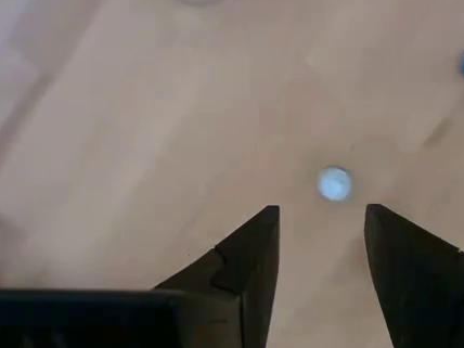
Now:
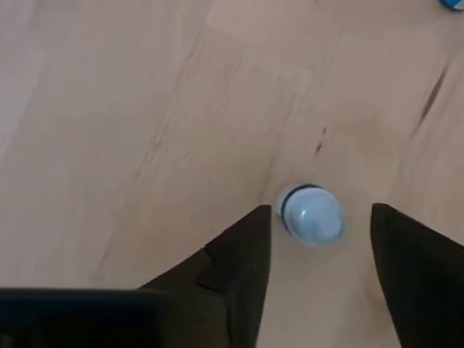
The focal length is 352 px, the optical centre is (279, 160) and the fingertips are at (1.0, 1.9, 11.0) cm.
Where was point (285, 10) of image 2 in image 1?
[355, 62]
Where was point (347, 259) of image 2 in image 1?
[351, 216]
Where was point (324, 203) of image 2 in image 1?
[342, 179]
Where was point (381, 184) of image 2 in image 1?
[387, 177]
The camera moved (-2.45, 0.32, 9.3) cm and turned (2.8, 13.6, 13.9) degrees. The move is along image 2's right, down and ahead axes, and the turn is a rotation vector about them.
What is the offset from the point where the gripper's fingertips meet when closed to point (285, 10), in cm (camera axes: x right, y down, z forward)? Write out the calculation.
Match in image 1: (355, 62)
Lens distortion: small
Corrected for the turn = (355, 62) rotated by (-2.8, -13.6, -13.9) degrees = (248, 77)
Parallax in y = 77 − 10 = 67 px
Pixels from centre = 77 − 160 = -83 px
Depth = (focal length × move down − pixels from centre × move ahead) / parallax = (352 × 0.32 − (-83) × 9.3) / 67 = (112.64 − (-771.9)) / 67 = 884.54 / 67 = 13.2 cm
Right of the camera = (x − centre x) × depth / focal length = (285 − 279) × 13.2 / 352 = 0.2 cm
Down from the camera = (y − centre y) × depth / focal length = (10 − 160) × 13.2 / 352 = -5.6 cm
Offset = (right, down, depth) − fingertips = (0.2, -5.6, 13.2) − (1.0, 1.9, 11.0) = (-0.8, -7.5, 2.2) cm
Between the fingers? no
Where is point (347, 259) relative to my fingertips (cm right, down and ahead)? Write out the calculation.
Match in image 1: (351, 216)
Lens distortion: small
Corrected for the turn = (351, 216) rotated by (-2.8, -13.6, -13.9) degrees = (281, 223)
Parallax in x = 281 − 347 = -66 px
Pixels from centre = 281 − 279 = 2 px
Depth = (focal length × move right − pixels from centre × move ahead) / parallax = (352 × (-2.45) − 2 × 9.3) / (-66) = (-862.4 − 18.6) / (-66) = -881 / (-66) = 13.3 cm
Right of the camera = (x − centre x) × depth / focal length = (347 − 279) × 13.3 / 352 = 2.6 cm
Down from the camera = (y − centre y) × depth / focal length = (259 − 160) × 13.3 / 352 = 3.7 cm
Offset = (right, down, depth) − fingertips = (2.6, 3.7, 13.3) − (1.0, 1.9, 11.0) = (1.6, 1.8, 2.3) cm
Between the fingers? no
